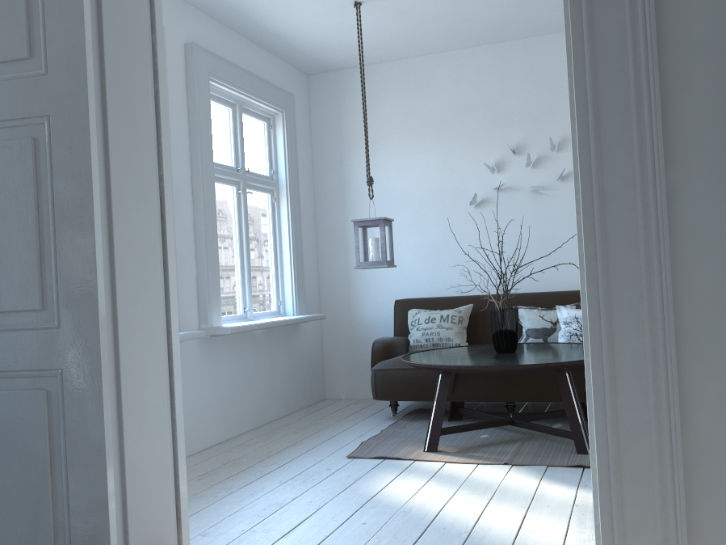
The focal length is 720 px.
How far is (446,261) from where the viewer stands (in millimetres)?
5808

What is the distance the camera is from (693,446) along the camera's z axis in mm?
1545

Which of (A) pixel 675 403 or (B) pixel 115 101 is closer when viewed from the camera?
(A) pixel 675 403

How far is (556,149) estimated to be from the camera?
17.9 ft

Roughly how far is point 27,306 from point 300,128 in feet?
13.9

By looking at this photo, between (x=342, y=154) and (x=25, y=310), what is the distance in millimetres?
4313

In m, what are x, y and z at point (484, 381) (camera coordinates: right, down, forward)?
(0.80, 0.71, 4.71)

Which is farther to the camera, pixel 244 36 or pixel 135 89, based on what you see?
pixel 244 36

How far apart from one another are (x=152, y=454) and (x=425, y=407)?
11.5 feet

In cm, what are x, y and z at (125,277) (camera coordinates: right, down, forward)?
(-70, 2, 211)

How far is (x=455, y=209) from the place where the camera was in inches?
228

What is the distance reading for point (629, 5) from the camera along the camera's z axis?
5.04 feet

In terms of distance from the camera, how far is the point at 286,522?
2.94m

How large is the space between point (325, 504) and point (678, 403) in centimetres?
202

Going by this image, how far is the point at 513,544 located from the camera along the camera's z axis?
2.58m

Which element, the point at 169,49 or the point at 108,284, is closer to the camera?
the point at 108,284

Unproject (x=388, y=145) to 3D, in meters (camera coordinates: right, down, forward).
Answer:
(0.22, -1.05, 5.98)

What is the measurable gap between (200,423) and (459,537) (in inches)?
87.1

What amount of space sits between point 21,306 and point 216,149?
9.97 ft

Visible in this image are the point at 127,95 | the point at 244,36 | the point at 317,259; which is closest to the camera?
the point at 127,95

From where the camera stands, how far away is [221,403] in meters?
4.65

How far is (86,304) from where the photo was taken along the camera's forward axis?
2.00m

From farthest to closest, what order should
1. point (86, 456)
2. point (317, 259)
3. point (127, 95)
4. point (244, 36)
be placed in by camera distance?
point (317, 259) > point (244, 36) > point (127, 95) > point (86, 456)
